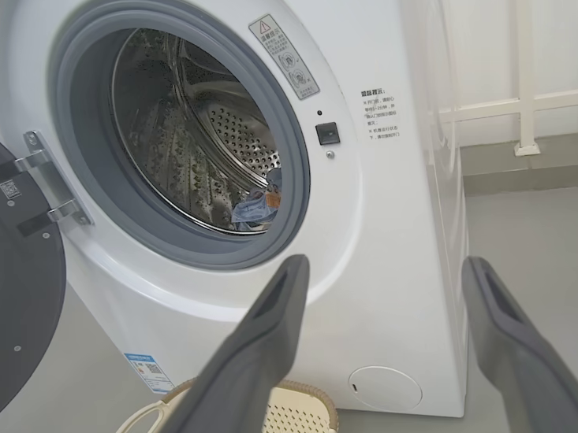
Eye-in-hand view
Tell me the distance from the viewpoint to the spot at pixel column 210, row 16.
0.365 m

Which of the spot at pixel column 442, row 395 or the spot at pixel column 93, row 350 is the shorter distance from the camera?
The spot at pixel column 442, row 395

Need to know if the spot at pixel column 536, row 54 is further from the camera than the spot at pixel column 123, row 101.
Yes

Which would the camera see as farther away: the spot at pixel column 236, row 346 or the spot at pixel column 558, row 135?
The spot at pixel column 558, row 135

